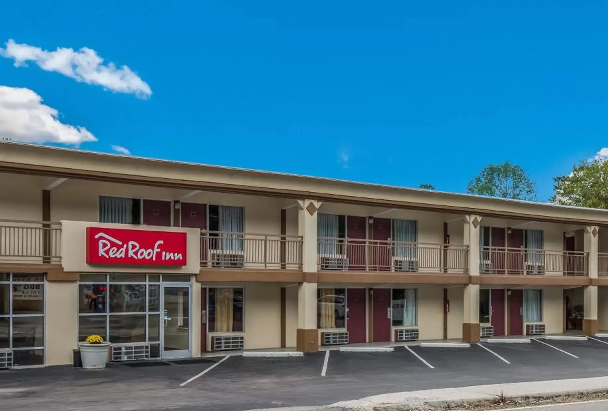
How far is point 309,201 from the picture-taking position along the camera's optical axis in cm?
2534

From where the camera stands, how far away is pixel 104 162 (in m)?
21.5

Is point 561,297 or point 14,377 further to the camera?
point 561,297

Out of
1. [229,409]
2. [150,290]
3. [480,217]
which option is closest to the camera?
[229,409]

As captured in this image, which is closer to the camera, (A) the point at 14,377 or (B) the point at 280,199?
(A) the point at 14,377

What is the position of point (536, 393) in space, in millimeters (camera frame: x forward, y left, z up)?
(14502, -4911, -3979)

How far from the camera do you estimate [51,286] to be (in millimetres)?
20600

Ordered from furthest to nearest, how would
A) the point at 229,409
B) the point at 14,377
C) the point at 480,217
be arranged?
the point at 480,217, the point at 14,377, the point at 229,409

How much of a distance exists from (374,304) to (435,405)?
15.0 metres

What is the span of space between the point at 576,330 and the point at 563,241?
4.74m

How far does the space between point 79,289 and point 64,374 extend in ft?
10.4

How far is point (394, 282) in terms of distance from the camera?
26523mm

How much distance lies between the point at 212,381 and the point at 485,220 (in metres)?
17.2

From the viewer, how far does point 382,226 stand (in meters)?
28.6

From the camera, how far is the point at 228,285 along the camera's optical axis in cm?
2501

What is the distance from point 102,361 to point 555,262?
883 inches

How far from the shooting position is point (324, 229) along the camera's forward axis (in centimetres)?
2728

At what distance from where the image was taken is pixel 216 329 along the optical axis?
24808mm

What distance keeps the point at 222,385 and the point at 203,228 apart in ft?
28.8

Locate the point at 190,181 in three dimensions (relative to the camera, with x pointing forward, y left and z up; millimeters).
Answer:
(22845, 3634, 760)

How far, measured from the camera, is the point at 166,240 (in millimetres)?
22007

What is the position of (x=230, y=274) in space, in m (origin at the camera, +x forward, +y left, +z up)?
(23.30, 2.41, -2.27)

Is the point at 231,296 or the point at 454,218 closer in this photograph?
the point at 231,296
